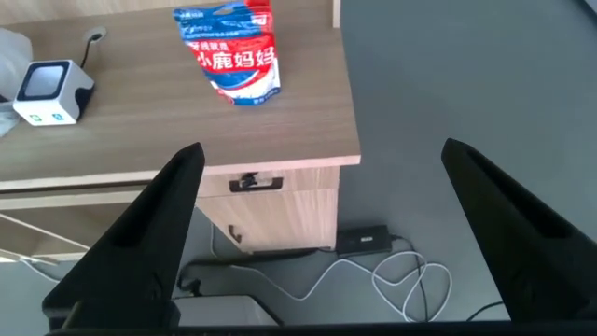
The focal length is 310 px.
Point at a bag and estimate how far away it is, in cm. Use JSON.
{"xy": [227, 32], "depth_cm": 46.8}
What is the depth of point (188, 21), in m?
0.462
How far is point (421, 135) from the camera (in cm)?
140.5
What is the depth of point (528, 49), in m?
1.665
